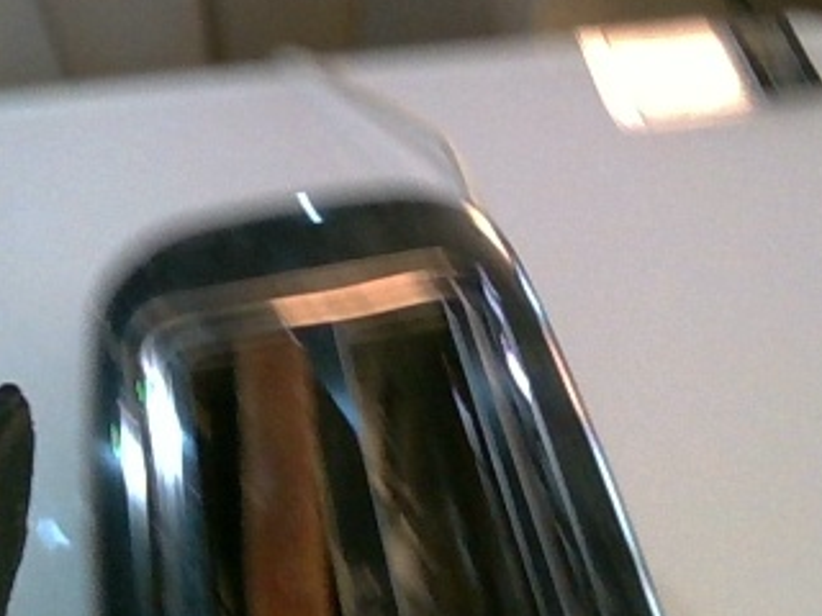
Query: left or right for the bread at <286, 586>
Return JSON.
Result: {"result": "left"}
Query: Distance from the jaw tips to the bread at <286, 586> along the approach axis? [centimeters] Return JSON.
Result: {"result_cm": 10.7}
